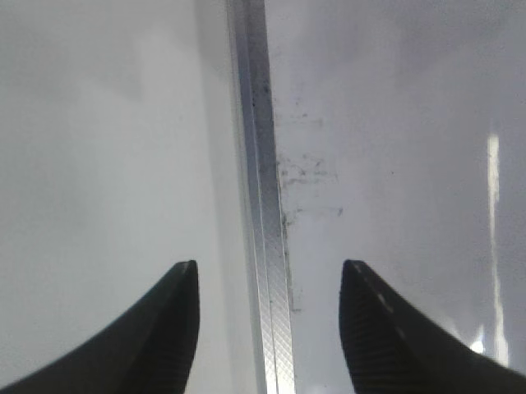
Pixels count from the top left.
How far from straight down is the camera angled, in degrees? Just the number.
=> 13
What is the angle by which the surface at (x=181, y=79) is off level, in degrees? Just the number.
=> 0
